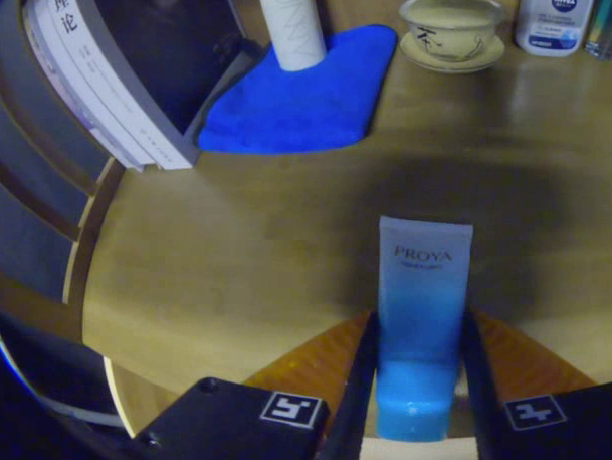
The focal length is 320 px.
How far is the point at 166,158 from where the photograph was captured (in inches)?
8.75

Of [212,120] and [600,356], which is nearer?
[600,356]

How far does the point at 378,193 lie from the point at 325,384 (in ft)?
0.376

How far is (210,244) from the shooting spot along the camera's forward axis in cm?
18.7

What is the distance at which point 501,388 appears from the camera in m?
0.065

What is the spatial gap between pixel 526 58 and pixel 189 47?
10.95 inches

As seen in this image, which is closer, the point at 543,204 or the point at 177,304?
the point at 543,204

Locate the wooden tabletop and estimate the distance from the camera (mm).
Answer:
(584, 202), 121 mm

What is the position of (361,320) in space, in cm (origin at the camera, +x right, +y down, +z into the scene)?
(2.0, 4.3, 12.8)

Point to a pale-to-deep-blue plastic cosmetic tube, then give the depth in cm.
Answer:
(422, 323), 11.0 cm

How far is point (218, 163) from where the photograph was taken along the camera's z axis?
21.6cm

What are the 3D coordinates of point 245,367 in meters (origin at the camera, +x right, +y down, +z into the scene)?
(-0.038, 0.079, 0.148)

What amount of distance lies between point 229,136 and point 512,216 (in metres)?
0.180

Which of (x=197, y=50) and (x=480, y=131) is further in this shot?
(x=197, y=50)

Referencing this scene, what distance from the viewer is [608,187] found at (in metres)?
0.117

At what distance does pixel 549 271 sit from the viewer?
0.116 meters

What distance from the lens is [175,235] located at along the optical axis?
20.0 centimetres

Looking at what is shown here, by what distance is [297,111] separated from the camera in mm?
192

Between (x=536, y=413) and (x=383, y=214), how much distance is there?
0.127m
